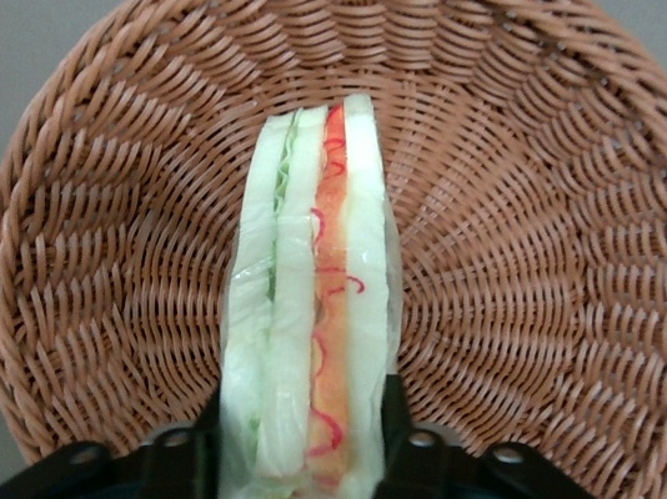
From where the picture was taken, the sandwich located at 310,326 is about 13.3 cm away.
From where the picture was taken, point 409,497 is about 8.9 cm away.
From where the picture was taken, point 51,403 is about 21.1 cm away.
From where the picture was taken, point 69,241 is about 20.8 cm away.
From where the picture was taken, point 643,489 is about 19.1 cm away.
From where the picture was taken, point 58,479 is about 10.3 cm away.
